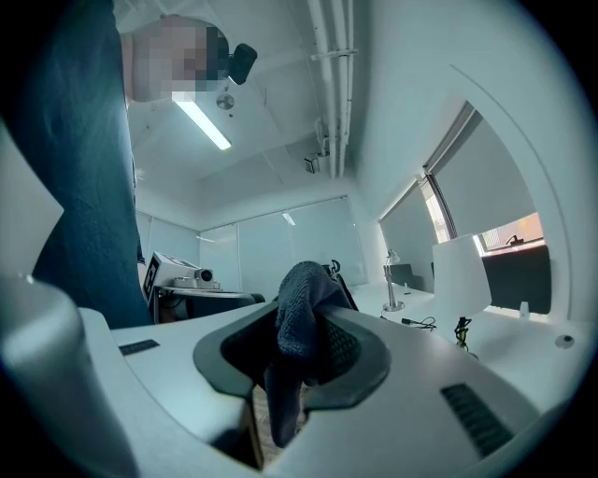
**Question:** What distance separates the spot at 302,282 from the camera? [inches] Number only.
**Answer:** 3.9

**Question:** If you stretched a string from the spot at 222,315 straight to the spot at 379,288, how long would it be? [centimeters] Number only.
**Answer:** 219.0

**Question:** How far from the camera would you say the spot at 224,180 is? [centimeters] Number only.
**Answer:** 351.7

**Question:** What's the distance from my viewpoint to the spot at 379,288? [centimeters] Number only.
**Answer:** 177.0

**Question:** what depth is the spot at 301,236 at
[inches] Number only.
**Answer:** 112.6

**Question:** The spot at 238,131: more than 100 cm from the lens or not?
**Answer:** yes

